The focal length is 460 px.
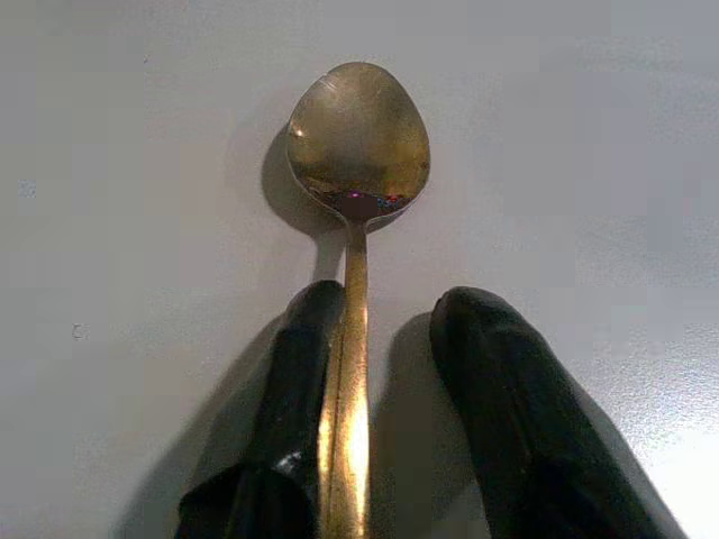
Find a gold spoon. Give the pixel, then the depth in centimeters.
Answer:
(356, 202), 11.7 centimeters

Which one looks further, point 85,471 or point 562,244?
point 562,244

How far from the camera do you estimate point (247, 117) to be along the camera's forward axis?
0.457 feet

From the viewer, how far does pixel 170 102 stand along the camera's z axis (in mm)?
144

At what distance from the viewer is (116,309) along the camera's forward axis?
10.9 centimetres

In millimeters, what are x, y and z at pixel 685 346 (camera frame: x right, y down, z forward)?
(76, 18, 107)

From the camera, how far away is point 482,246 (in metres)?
0.121

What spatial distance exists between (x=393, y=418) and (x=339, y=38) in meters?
0.126

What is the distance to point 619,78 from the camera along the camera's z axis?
149 millimetres

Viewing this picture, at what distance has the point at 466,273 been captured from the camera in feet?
0.383

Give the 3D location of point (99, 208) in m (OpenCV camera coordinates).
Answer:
(-0.073, -0.017, 0.124)

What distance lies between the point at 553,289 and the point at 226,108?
110 mm

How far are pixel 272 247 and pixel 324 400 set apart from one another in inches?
2.32

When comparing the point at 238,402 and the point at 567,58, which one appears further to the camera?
the point at 567,58

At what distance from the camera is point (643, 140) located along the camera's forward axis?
137mm

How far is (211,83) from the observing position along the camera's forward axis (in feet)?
0.484

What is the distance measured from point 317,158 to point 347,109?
18 mm

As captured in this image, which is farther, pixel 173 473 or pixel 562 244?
pixel 562 244
